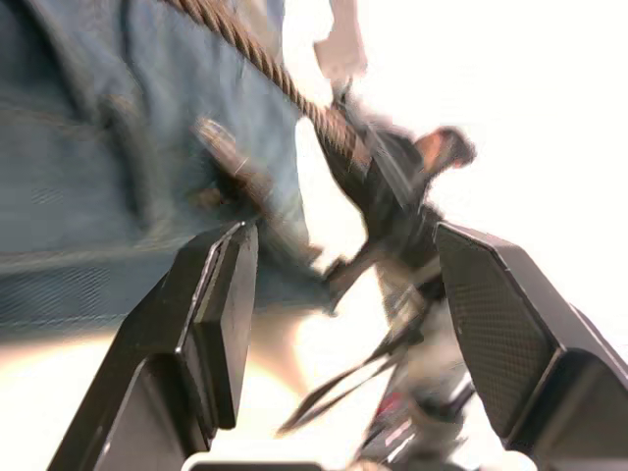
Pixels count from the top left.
Input: What's the range from the camera to the point at x=521, y=353? (in mm)
Output: 64 mm
Input: Compute the depth of the point at x=152, y=297 in camera coordinates. (in mm)
Output: 64 mm
Input: depth of the point at x=141, y=49
(in mm)
Output: 159 mm
Input: does the point at x=75, y=319 sit closer to the lens than the point at x=182, y=283 does
Output: No
Input: Give me the range from the camera to the point at x=150, y=303. (in mm)
Output: 63 mm
